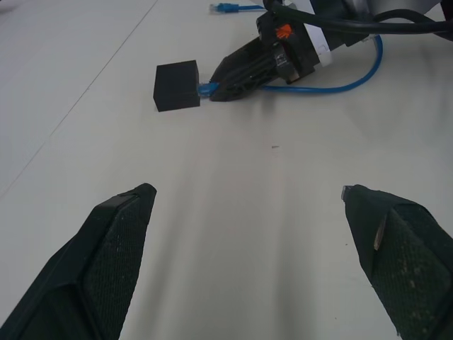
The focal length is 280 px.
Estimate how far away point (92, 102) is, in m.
0.302
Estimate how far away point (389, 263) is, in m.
0.072
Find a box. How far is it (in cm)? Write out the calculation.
Pixel: (178, 85)
Opposite edges: (154, 89), (198, 82)
Size in pixels = √((198 - 154)² + (89 - 82)²) = 45 px
Actual size ≈ 4.6 cm
Depth = focal length × actual size / size in pixels = 280 × 4.6 / 45 = 28.6 cm
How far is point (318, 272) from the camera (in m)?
0.180
